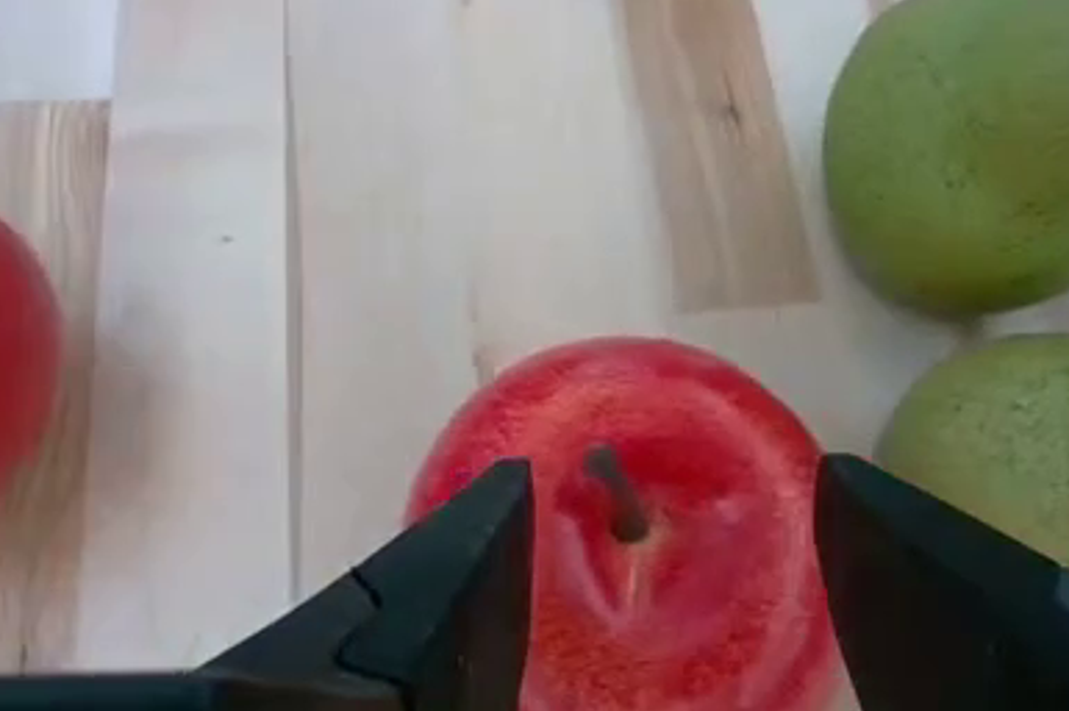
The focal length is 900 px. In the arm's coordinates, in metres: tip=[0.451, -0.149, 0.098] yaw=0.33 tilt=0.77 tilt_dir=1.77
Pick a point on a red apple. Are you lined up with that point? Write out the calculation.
Red apple: at (640, 570)
Spot straight below the gripper: (635, 547)
Gap right in the image ≈ 0.001 m
Gap up in the image ≈ -0.003 m
Image right, in the arm's axes = (cos(yaw), sin(yaw)) = (cos(0.33), sin(0.33)) = (0.946, 0.324)
Image up, in the arm's axes = (-sin(yaw), cos(yaw)) = (-0.324, 0.946)
Move = gap right · image right + gap up · image up = 0.001 · (0.946, 0.324) + (-0.003) · (-0.324, 0.946) = (0.002, -0.003) m
New position = tip + move = (0.451, -0.149) + (0.002, -0.003) = (0.453, -0.152) m
Distance to move = √(0.002² + (-0.003)²) = 0.004 m
Lined up (within 0.02 m)? 0.004 < 0.02, so yes
